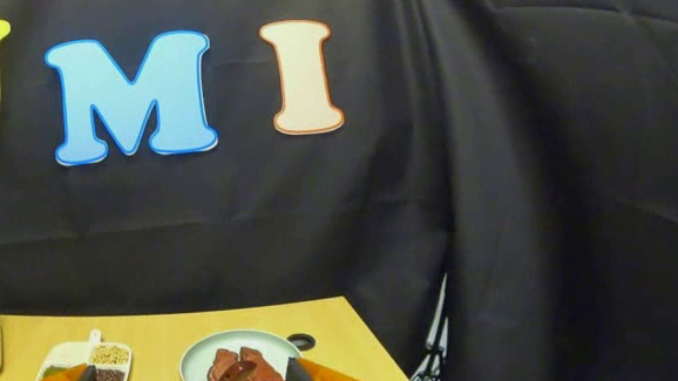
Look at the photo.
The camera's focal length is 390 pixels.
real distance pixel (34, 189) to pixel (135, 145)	0.244 m
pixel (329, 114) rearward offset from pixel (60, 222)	0.234 m
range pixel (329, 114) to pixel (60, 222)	0.651 m
